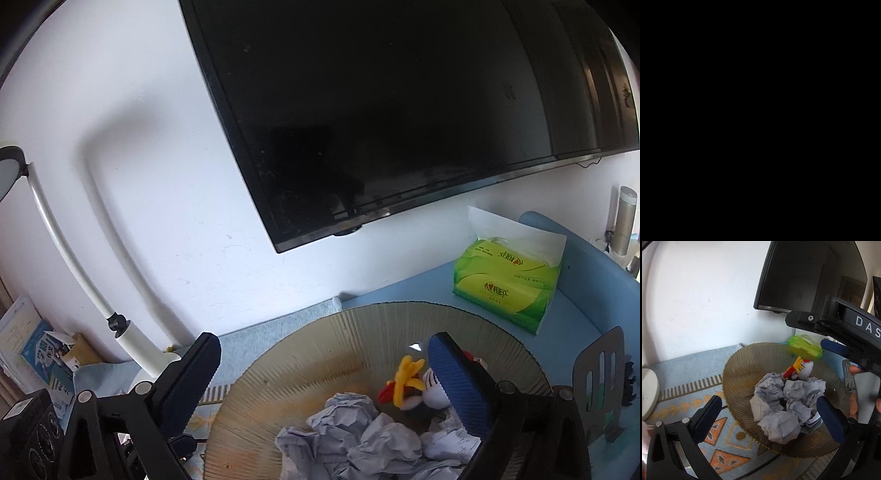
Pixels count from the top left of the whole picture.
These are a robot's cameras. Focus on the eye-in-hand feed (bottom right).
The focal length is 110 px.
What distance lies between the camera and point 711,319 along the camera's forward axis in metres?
0.29

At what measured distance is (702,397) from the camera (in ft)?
0.74

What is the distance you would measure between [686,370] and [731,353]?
0.16 meters

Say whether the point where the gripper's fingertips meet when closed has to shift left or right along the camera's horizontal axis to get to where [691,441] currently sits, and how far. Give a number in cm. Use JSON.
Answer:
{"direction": "left", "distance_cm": 4.7}

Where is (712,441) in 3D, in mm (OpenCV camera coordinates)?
(-93, 148, 154)

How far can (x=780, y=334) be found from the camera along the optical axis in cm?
49.5

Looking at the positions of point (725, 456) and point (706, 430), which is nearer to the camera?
point (706, 430)

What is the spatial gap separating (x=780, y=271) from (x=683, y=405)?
385mm

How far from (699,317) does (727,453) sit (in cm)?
32.9

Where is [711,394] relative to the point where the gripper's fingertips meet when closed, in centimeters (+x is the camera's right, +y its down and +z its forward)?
(-12.4, 3.9, 11.0)

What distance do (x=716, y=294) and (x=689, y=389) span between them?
256 millimetres

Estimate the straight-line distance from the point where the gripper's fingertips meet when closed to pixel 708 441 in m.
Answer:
0.15

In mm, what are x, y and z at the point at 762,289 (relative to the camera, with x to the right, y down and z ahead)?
(1, -166, 228)

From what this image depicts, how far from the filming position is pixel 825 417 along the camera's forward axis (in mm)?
76

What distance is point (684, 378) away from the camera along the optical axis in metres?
0.25

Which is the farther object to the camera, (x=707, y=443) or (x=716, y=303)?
(x=716, y=303)

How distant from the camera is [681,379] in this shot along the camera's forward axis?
24.5 centimetres

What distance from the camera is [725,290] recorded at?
261 millimetres

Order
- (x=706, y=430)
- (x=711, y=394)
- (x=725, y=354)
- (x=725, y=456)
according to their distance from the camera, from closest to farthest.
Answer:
1. (x=706, y=430)
2. (x=725, y=456)
3. (x=711, y=394)
4. (x=725, y=354)

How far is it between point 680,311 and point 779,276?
0.27m

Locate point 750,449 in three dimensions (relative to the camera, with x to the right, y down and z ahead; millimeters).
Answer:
(-22, 162, 158)

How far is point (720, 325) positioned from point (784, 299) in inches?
8.00

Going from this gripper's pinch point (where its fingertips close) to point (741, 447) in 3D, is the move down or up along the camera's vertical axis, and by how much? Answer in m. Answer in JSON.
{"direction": "down", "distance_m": 0.119}

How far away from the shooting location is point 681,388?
0.745ft

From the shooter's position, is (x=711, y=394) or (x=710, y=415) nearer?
(x=710, y=415)

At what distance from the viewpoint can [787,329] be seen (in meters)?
0.50

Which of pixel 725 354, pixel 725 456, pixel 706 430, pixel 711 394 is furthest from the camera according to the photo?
pixel 725 354
